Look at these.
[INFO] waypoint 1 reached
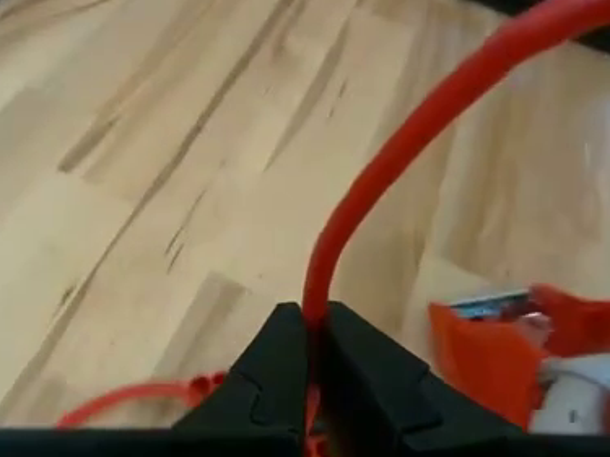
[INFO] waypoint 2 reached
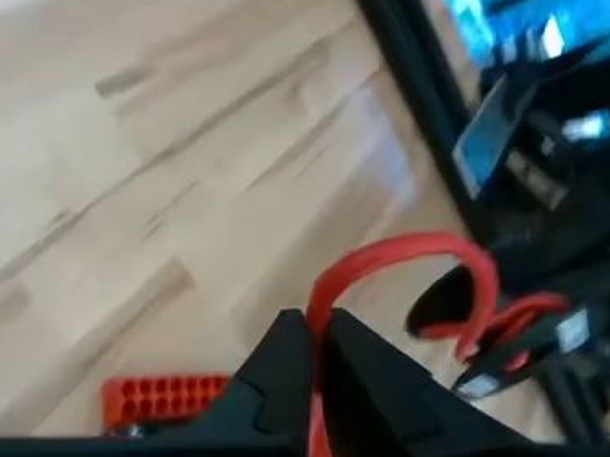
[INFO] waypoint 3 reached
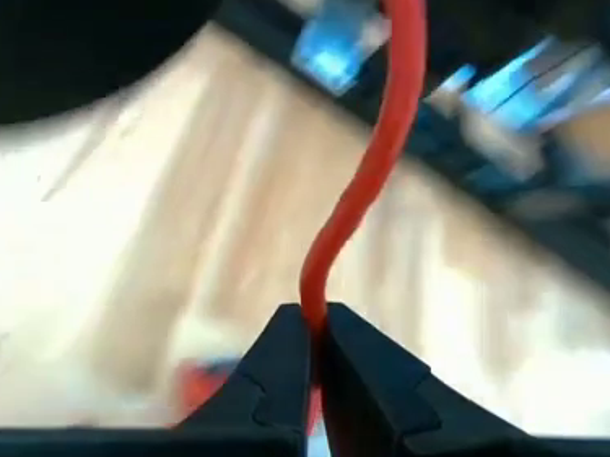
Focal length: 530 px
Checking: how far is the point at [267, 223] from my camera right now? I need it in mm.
328
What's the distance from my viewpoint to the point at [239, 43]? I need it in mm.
400
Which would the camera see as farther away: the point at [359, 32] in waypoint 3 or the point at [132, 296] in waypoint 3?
point at [359, 32] in waypoint 3
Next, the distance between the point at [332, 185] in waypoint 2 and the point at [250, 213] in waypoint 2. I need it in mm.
85
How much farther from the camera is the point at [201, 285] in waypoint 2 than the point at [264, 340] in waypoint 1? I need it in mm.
184
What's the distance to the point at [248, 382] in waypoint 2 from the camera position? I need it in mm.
69
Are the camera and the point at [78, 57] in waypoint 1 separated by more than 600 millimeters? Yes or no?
no
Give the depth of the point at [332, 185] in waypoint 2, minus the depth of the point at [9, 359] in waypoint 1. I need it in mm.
178
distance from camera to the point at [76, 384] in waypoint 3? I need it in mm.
216
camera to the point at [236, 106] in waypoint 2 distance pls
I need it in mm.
310
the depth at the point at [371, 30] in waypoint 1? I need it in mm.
346
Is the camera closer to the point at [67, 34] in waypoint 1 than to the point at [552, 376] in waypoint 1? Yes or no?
no
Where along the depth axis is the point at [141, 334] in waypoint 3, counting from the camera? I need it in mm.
244
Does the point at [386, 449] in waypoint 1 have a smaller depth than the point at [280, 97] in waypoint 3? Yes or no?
yes
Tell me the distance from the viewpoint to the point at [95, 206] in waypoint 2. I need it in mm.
229
